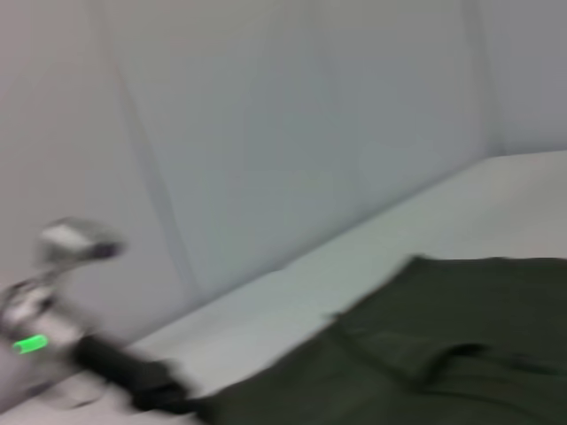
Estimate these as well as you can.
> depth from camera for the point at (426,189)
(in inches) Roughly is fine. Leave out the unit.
45
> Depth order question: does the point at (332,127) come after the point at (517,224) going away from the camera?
Yes
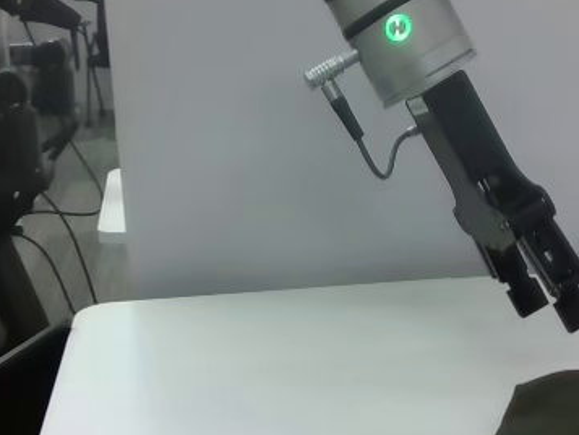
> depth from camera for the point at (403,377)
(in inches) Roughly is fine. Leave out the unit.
26
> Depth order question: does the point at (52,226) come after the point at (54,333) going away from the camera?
Yes
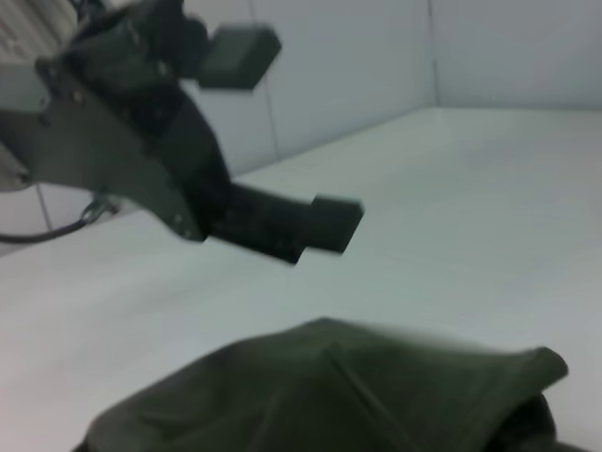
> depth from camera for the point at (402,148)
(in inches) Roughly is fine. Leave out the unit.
43
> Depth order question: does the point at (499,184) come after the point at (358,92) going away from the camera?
No
